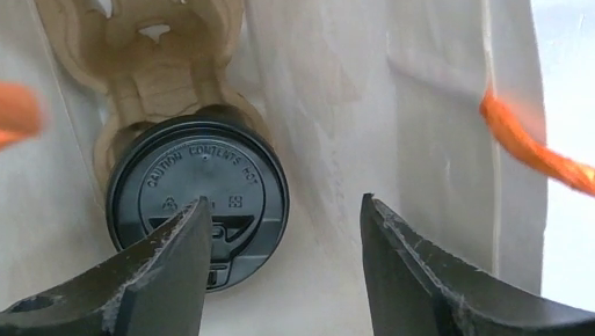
- depth reading for the spot at <21, 334>: 0.044 m
- distance from camera to the spot at <586, 218>: 0.574 m
- the spot at <64, 13> camera range: 0.274 m
- distant one of the spot at <174, 29>, the spot at <560, 31>: the spot at <560, 31>
- lens-to-spot at <566, 128> distance: 0.584 m
- the spot at <554, 285> range from camera: 0.600 m
